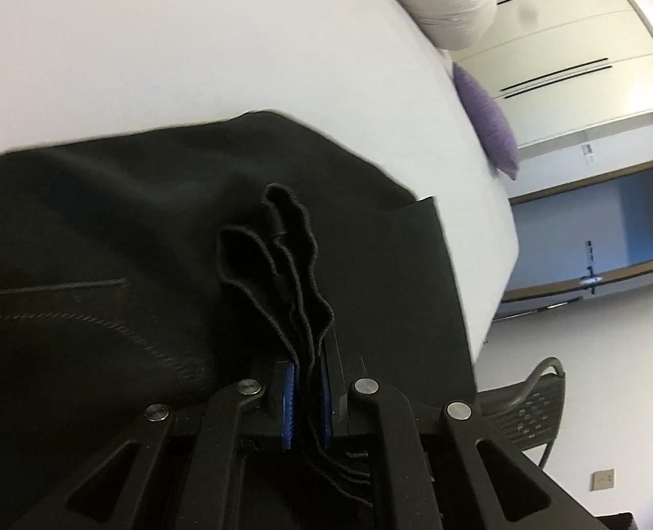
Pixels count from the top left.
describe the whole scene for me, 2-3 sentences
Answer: A black gripper is pinching a bunched-up fold of dark fabric that lies on a white padded surface, probably a bed. A purple cushion and a rounded white item sit near the far edge. Beyond that there's a doorway, pale cabinetry, a dark chair and a wall plate, all tilted by the camera angle.
From where this photo was taken, how far away is the white bed seen at (x=169, y=59), in inches? Format: JSON
Answer: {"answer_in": 5.4}
What distance is pixel (x=211, y=64) from the camera at, in inches? Format: JSON
Answer: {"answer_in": 6.4}
which one closer to camera, pixel (x=222, y=125) or pixel (x=262, y=101)? Format: JSON
Answer: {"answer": "pixel (x=222, y=125)"}
What distance separates pixel (x=279, y=77) from the camera, in inches? Format: JSON
Answer: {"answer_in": 8.3}
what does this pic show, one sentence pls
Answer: A robot-style gripper is holding a pinched fold of black cloth on a white bed-like surface in a room.
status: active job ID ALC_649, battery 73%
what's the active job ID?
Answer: The active job ID is ALC_649.
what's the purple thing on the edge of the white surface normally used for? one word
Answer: Cushioning
